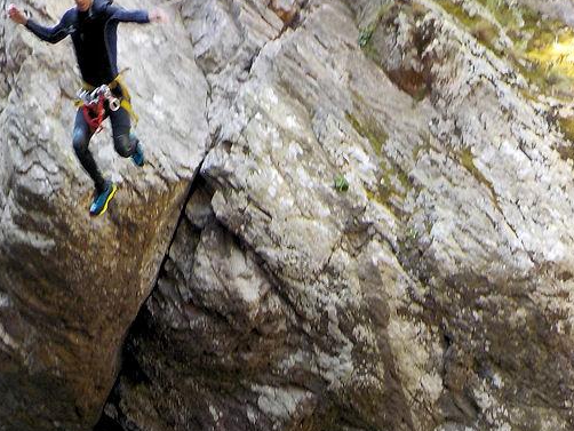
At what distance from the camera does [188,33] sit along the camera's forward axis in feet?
25.5

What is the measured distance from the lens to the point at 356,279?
645cm

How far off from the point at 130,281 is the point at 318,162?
8.25 ft

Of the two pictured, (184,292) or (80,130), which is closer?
(80,130)

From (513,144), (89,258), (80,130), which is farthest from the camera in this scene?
(513,144)

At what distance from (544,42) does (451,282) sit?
3.71 metres

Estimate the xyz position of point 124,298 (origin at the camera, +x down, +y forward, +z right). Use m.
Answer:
(0.90, 6.21, -1.76)

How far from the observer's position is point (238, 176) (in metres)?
6.30

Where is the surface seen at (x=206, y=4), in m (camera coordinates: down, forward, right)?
(-2.91, 7.86, -1.11)

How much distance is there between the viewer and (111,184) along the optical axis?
525 centimetres

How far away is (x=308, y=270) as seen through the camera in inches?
250

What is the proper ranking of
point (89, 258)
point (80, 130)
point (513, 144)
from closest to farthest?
1. point (80, 130)
2. point (89, 258)
3. point (513, 144)

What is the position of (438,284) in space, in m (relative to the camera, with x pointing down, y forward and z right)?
(0.76, 6.54, 1.68)

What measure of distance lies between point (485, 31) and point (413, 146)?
6.48 feet

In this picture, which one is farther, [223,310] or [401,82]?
[401,82]

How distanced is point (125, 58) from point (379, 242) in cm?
356

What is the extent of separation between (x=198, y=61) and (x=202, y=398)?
422 centimetres

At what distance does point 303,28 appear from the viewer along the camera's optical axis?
25.7 ft

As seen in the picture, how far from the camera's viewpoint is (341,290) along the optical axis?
6400 millimetres

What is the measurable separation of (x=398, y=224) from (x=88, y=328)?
144 inches

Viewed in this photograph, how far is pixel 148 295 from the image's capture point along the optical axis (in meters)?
6.57

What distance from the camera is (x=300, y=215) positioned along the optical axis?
642 centimetres
